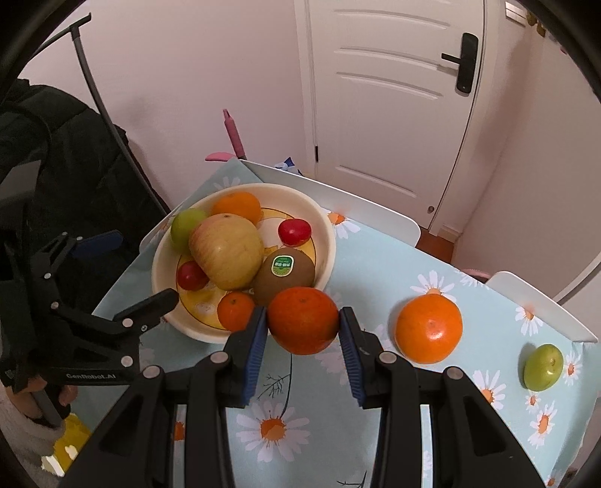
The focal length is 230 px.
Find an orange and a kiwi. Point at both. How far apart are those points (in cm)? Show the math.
Orange: pixel (428, 331), depth ≈ 15.0 cm
Kiwi: pixel (286, 268), depth ≈ 19.4 cm
Difference across the image ≈ 11.9 cm
Depth difference = 19.4 - 15.0 = 4.4 cm
Total distance = √(difference across the image² + depth difference²) = √(11.9² + 4.4²) = 12.7 cm
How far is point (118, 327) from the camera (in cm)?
9.8
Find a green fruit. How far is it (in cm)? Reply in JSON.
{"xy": [188, 219], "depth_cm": 22.5}
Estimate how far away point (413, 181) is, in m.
1.044
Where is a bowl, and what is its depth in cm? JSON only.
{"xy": [192, 317], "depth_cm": 20.6}
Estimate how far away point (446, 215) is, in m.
1.055
